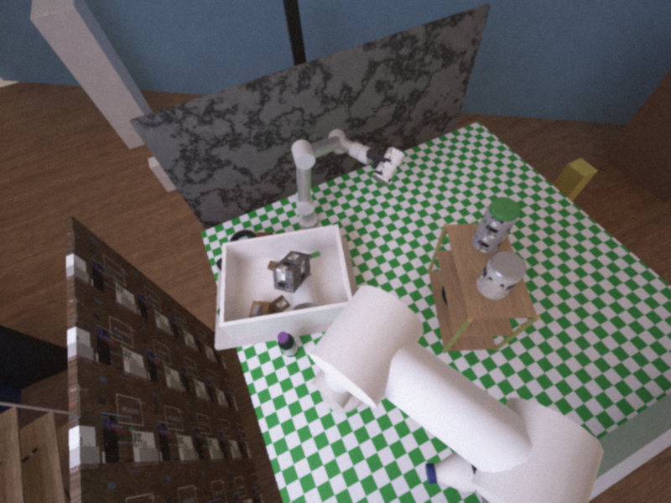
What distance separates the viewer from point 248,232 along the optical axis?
125.4 cm

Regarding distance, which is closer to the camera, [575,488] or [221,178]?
[575,488]

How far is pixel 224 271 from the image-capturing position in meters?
1.06

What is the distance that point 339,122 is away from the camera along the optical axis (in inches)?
53.56

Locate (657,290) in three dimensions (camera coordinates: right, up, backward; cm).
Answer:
(103.6, -12.5, -104.7)

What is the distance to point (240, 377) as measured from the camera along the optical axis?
1905 mm

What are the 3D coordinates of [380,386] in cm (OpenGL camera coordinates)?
(4.9, -14.9, -35.9)

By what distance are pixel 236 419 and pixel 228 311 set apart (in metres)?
0.99

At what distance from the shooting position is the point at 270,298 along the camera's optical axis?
1124mm

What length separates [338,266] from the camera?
3.848 feet

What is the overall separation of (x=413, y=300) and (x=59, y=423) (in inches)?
83.95

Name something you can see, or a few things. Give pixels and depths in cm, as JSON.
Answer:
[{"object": "box", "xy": [291, 272], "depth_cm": 95.1}, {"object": "bottle", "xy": [288, 344], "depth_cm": 93.1}, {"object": "can", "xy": [388, 166], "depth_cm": 110.9}]

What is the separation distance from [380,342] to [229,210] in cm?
125.8

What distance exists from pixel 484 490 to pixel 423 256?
87.0 cm

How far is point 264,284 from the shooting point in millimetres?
1155

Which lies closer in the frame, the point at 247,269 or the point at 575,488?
the point at 575,488

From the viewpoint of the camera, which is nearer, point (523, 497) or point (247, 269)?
point (523, 497)

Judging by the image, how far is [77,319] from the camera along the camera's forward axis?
33.20 inches
